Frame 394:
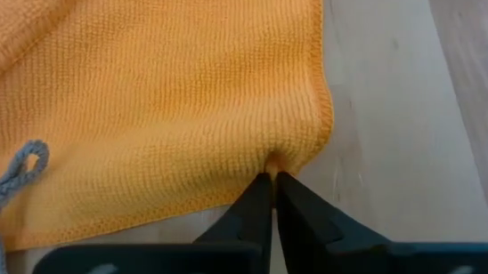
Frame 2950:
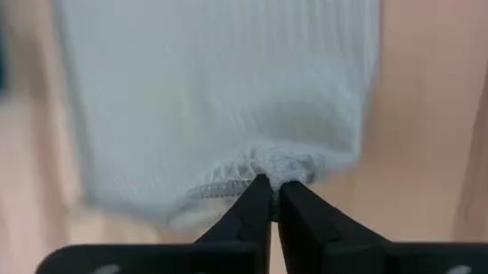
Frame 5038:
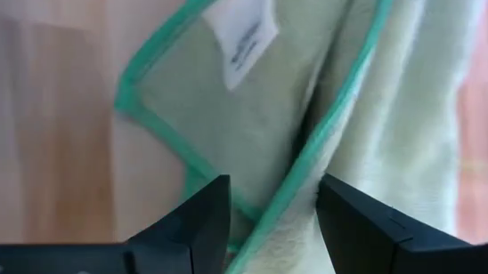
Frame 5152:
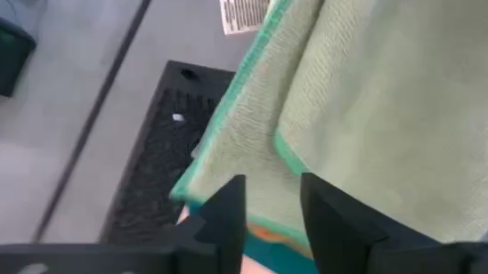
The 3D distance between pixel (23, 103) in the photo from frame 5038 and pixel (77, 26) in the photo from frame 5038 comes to 3 centimetres.
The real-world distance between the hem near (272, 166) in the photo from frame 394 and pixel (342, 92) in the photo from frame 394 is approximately 4 centimetres.
